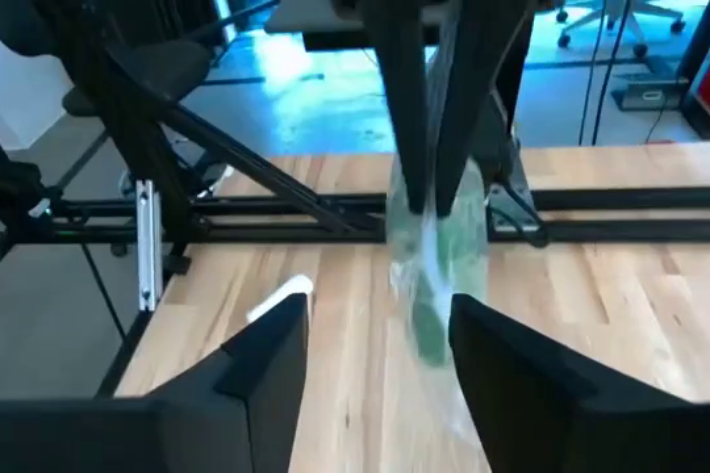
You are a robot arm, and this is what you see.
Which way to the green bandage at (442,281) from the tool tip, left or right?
Confirmed: right.
